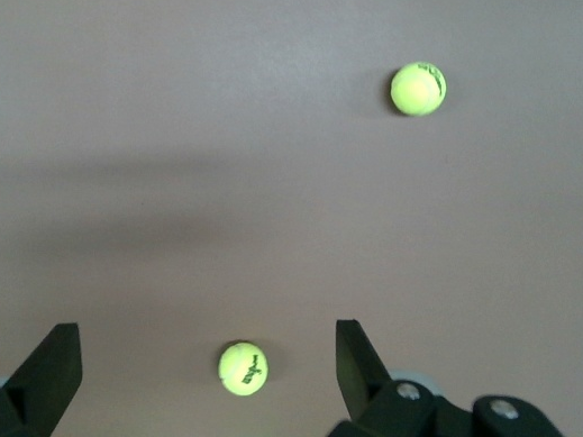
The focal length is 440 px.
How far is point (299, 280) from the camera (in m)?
0.629
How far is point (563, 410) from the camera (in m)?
0.665
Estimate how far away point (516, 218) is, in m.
0.616
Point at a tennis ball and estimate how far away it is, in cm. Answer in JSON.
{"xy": [418, 93], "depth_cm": 53.1}
